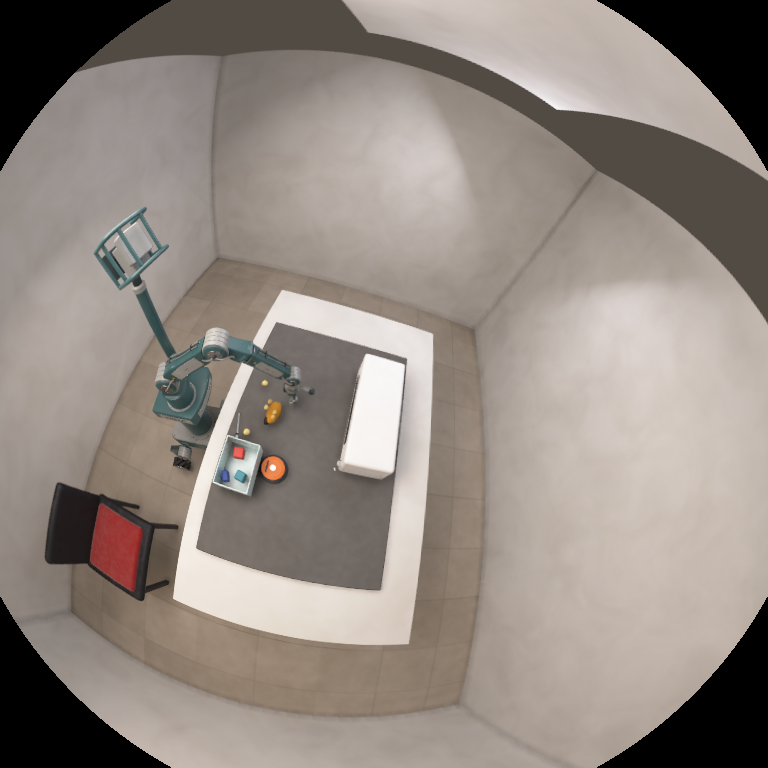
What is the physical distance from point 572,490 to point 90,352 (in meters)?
3.478

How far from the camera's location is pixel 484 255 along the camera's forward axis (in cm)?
234.3

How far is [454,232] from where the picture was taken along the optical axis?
2194 millimetres

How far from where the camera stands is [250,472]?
1.025 meters

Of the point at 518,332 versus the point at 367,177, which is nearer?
the point at 367,177

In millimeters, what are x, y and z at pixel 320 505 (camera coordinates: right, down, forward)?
(-281, 537, 1062)

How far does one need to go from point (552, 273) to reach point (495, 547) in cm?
240.8

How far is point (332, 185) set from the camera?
1907 millimetres

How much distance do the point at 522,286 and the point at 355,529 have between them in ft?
8.575

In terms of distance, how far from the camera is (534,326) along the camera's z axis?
2070mm

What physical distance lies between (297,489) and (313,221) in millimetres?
2425

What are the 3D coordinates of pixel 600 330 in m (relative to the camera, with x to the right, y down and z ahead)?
(1.450, -0.358, 1.330)

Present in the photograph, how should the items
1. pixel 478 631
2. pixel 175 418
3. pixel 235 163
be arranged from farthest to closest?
pixel 235 163 → pixel 478 631 → pixel 175 418

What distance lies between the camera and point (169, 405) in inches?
38.05

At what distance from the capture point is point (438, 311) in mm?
3088

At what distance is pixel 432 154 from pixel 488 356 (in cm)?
212.2

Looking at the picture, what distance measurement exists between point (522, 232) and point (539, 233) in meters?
0.184

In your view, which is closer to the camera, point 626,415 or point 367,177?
point 626,415

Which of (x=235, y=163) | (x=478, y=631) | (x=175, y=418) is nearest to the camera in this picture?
(x=175, y=418)

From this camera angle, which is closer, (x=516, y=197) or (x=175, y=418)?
(x=175, y=418)

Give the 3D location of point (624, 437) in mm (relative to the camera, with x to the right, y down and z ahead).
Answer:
(1333, 297, 1015)

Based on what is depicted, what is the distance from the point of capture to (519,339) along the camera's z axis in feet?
7.422

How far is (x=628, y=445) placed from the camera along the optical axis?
97.4 centimetres
